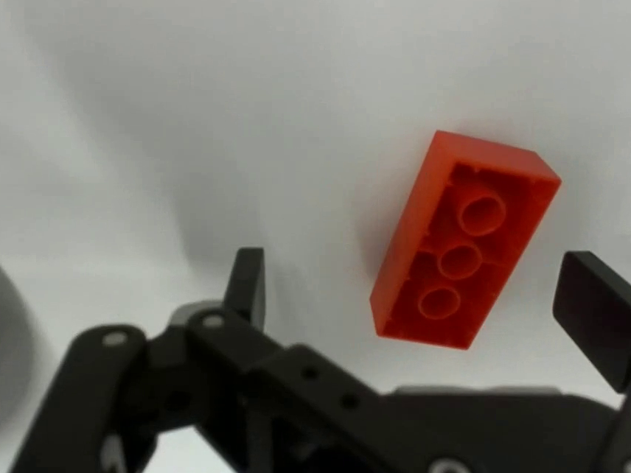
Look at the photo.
[request] What distance is the point at (216,472) from the camera at (millimetres)?
[reply] Around 243 millimeters.
[request] What distance is the point at (377,424) from the camera at (millimetres)?
[reply] Around 77 millimeters.
[request] What distance is the point at (520,96) from the camera at (millimetres)?
[reply] Around 155 millimeters.
[request] What distance is the point at (109,15) from the camera at (millimetres)?
[reply] Around 139 millimeters.
[request] What distance is the point at (583,425) from the camera at (millimetres)?
[reply] Around 88 millimeters.
